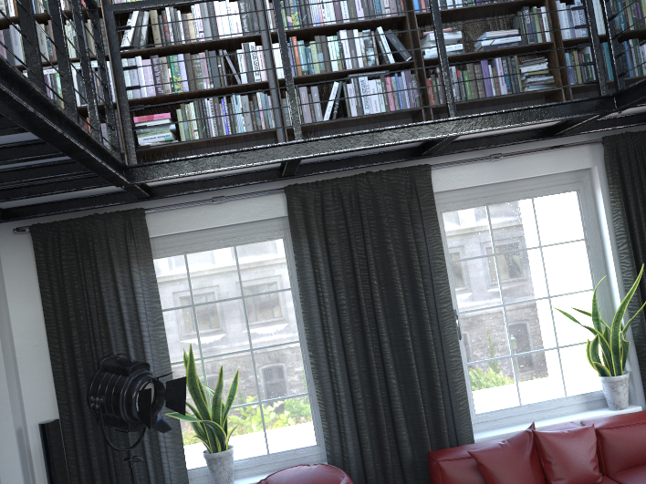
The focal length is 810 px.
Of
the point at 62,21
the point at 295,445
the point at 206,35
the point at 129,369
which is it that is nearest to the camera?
the point at 62,21

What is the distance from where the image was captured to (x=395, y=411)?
197 inches

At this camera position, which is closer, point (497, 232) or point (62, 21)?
point (62, 21)

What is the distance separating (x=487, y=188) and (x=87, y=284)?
8.64 ft

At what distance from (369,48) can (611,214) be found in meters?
1.94

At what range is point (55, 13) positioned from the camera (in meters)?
3.02

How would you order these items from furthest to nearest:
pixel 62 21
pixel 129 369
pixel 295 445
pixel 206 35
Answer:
pixel 295 445 > pixel 206 35 > pixel 129 369 > pixel 62 21

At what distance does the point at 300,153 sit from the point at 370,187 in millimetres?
971

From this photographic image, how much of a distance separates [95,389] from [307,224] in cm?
161

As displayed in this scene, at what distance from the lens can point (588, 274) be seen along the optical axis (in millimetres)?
5427

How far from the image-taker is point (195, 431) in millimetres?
5050

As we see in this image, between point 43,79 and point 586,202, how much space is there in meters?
3.92

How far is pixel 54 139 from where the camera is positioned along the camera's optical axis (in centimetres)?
267

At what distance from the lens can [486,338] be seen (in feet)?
17.5

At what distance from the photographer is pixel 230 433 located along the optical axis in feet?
16.5

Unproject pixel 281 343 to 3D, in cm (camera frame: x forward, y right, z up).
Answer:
(522, -27, -65)

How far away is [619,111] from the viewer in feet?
14.3

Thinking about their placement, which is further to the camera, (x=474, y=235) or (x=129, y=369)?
(x=474, y=235)

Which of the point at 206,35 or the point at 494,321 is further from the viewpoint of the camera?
the point at 494,321

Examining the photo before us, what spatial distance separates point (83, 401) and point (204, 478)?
3.03ft

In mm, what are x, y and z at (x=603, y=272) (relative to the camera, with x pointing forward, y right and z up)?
(5421, 1893, -209)

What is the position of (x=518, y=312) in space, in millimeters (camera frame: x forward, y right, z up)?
(5375, 1307, -469)

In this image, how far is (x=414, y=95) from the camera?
16.2ft
